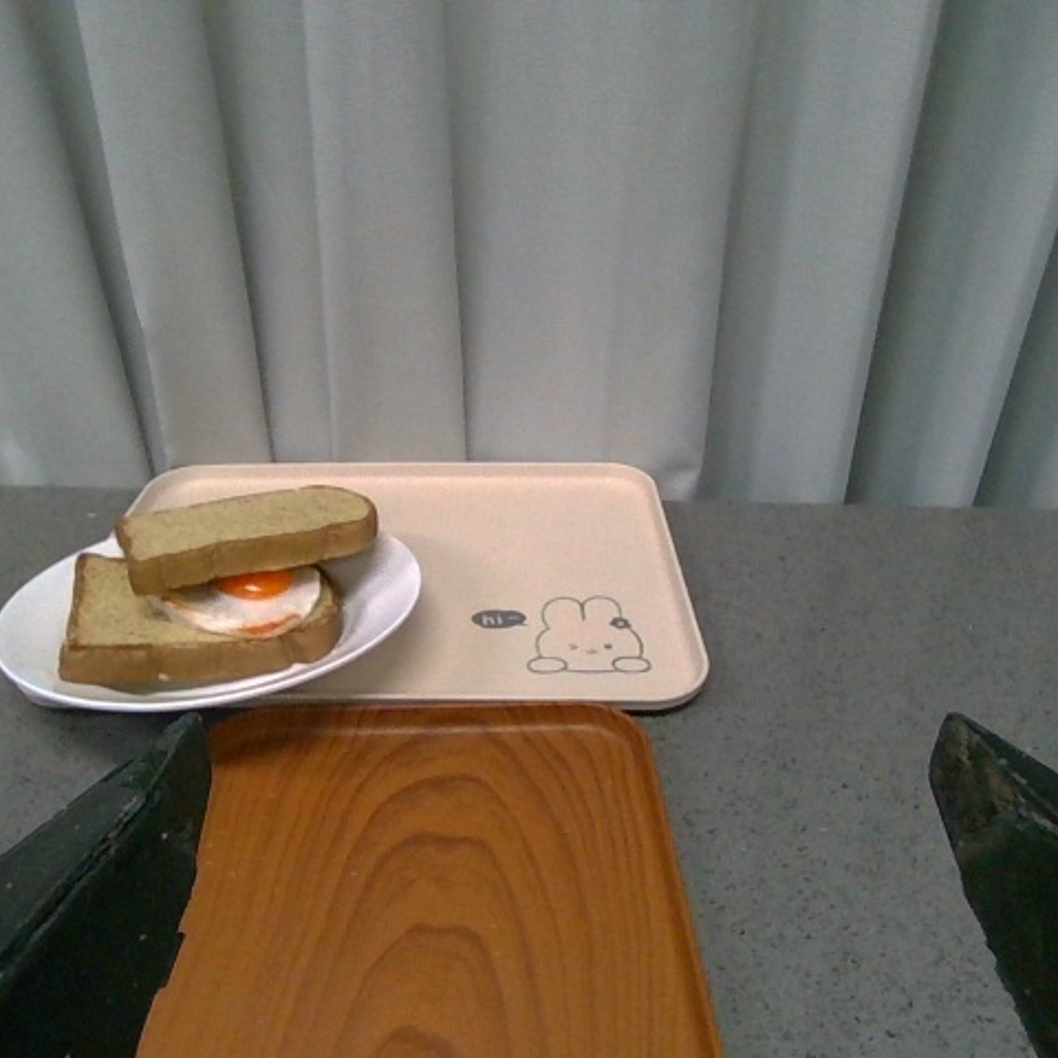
Prompt: Using the wrist camera's axes, express the position of the wooden tray at (x=433, y=880) relative to the bread at (x=287, y=527) as left/right, up/down and forward/back distances. (Unit: centimeters) Use signs: + is right and down and forward.
Response: (8, 15, -10)

Prompt: On screen, must the plate at (x=380, y=583) move down or up to reach the wooden tray at (x=433, y=880)?
Response: down

